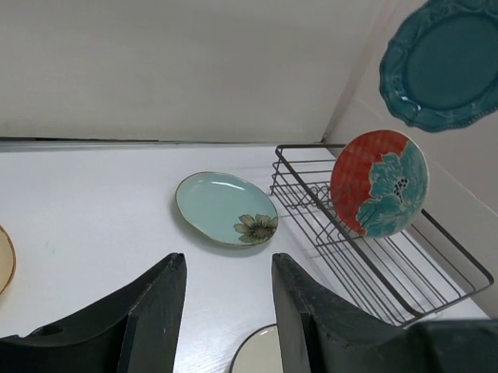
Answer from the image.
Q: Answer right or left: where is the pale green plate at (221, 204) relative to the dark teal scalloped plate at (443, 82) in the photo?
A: Left
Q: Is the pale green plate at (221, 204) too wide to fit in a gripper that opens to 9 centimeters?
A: Yes
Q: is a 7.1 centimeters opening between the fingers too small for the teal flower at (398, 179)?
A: Yes
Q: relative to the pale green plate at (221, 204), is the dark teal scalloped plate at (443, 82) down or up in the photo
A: Up
